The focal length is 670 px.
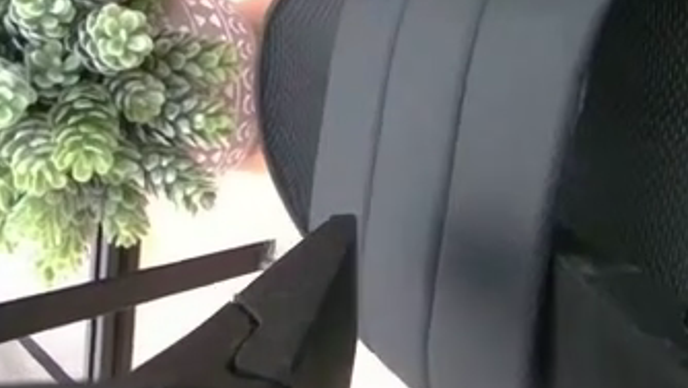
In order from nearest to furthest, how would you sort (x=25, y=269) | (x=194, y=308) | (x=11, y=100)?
1. (x=11, y=100)
2. (x=25, y=269)
3. (x=194, y=308)

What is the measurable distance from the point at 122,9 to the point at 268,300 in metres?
0.151

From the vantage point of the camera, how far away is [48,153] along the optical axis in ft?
0.687

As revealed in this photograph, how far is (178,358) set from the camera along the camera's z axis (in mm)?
65

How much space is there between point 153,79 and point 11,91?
4.5 centimetres

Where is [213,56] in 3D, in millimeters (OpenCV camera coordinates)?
(-46, -49, 236)

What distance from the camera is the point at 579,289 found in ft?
0.269

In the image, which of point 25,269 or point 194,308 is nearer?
point 25,269

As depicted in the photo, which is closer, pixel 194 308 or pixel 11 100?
pixel 11 100

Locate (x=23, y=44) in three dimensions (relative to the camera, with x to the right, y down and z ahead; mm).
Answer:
(-102, -48, 214)

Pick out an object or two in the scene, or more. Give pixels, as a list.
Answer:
- outer black slide [629,149]

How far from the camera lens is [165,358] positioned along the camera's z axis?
0.066 m

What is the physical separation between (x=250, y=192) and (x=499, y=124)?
22.1cm

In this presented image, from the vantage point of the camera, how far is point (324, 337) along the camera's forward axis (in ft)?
0.254

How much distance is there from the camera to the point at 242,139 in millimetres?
275

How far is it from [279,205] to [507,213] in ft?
0.676

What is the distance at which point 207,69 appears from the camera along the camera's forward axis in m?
0.236

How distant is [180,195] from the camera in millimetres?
241
